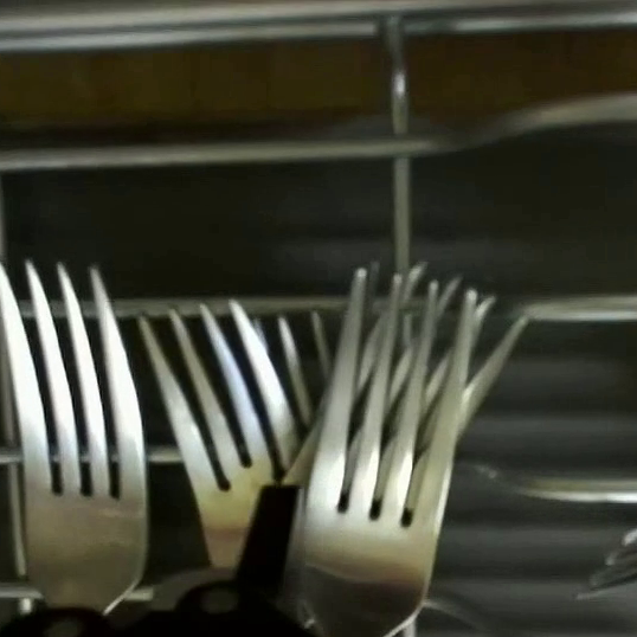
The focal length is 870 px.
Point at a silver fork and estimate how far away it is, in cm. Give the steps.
Pixel: (84, 509)
Opposite edges: (19, 439), (141, 425)
Size in the image = sqrt((141 - 19)^2 + (439 - 425)^2) = 123 px
Actual size ≈ 2.7 cm
Distance = focal length * actual size / size in the image = 870 * 2.7 / 123 = 19.1 cm
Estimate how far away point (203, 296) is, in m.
0.193
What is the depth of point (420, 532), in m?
0.175
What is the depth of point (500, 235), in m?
0.190
